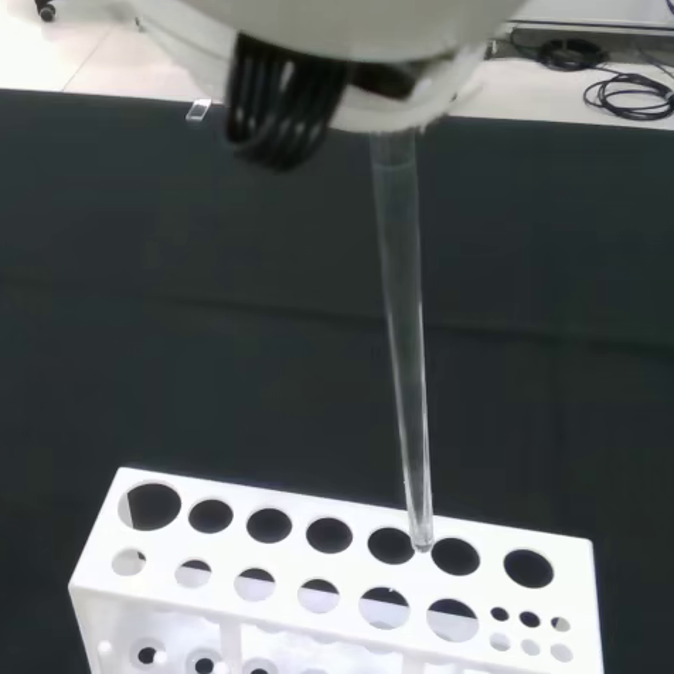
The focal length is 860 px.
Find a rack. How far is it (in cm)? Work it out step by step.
Position in the image: (333, 561)
Edge pixels: (74, 570), (595, 570)
Apparent span = 595 - 74 = 521 px
Physical span ≈ 23.4 cm
Distance = focal length * physical span / apparent span = 860 * 23.4 / 521 = 38.6 cm
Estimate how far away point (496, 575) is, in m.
0.389
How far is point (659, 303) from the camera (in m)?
0.662
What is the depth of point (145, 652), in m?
0.462
